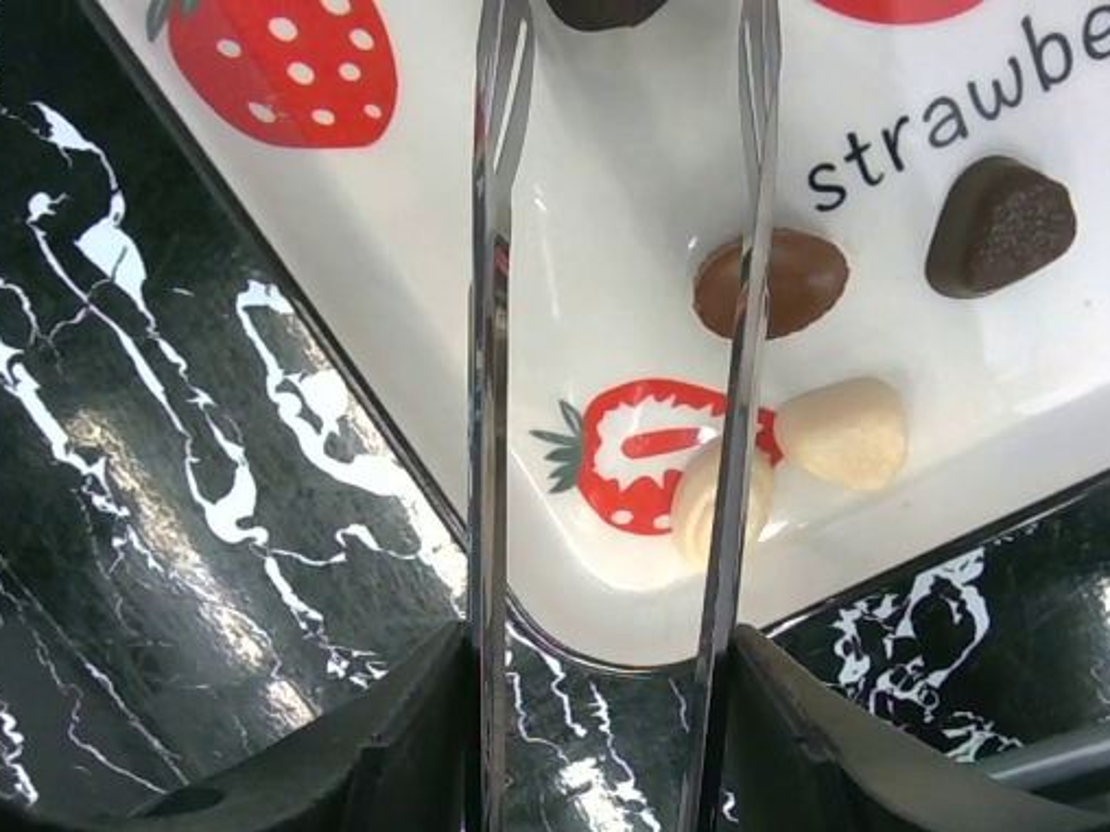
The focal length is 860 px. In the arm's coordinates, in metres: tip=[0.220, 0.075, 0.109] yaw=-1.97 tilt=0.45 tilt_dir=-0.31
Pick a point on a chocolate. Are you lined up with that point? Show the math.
Chocolate: at (1008, 223)
Going straight down, the gripper lands at: (615, 458)
Error right in the image ≈ 0.092 m
Error up in the image ≈ 0.063 m
Image right, in the arm's axes = (cos(yaw), sin(yaw)) = (cos(-1.97), sin(-1.97)) = (-0.389, -0.921)
Image up, in the arm's axes = (-sin(yaw), cos(yaw)) = (0.921, -0.389)
Move = error right × image right + error up × image up = 0.092 × (-0.389, -0.921) + 0.063 × (0.921, -0.389) = (0.022, -0.109) m
Target = tip + move = (0.220, 0.075) + (0.022, -0.109) = (0.242, -0.034) m
Distance to move = √(0.022² + (-0.109)²) = 0.111 m
Lined up (within 0.02 m)? 0.111 ≥ 0.02, so no
